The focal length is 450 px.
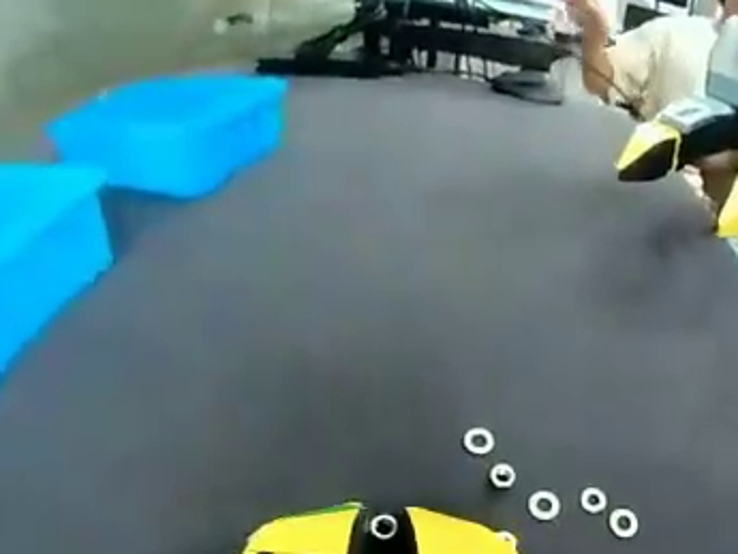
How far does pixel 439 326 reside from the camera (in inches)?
7.19

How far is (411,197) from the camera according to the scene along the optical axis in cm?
27.7

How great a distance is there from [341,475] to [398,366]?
0.050 m

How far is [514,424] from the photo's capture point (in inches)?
5.61

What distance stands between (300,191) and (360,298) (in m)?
0.112

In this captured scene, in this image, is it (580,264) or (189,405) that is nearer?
(189,405)

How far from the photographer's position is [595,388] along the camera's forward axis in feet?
0.512

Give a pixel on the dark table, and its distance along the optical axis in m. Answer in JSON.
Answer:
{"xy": [398, 272], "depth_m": 0.211}

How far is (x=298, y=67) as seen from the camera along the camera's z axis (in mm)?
570

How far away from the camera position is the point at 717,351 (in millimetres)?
172

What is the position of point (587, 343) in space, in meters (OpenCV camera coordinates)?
(0.093, 0.027, 0.176)

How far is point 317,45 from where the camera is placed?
56.1 centimetres

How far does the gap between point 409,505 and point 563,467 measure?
0.173ft

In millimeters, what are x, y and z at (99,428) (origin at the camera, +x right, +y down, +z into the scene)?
(-96, 51, 133)

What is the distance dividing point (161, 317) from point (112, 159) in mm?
162

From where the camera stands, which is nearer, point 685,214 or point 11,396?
point 11,396

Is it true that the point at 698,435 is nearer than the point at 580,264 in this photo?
Yes

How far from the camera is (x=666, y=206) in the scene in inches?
12.01
